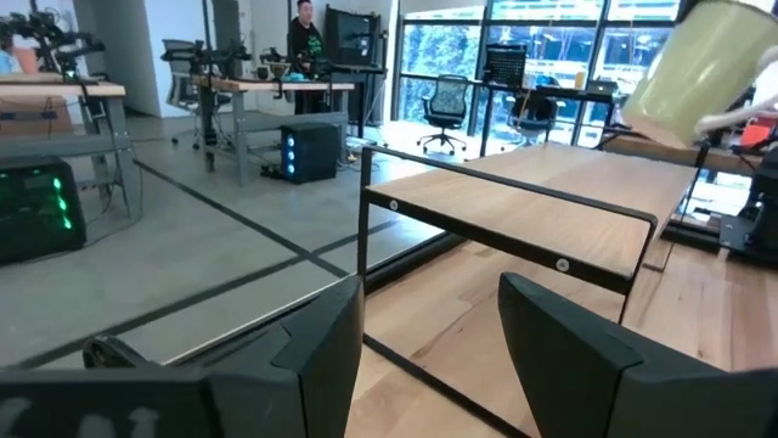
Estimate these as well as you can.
To have my jaws aim straight at the handle at <711, 122>, which way in my camera view: up or down?
a. up
b. down
=> a
Horizontally speaking, is the handle at <711, 122> right of the tool tip?
a. Yes
b. No
=> a
Distance the end effector must still advance to come level with the handle at <711, 122>?
a. 54 centimetres
b. 94 centimetres
c. 31 centimetres
=> c
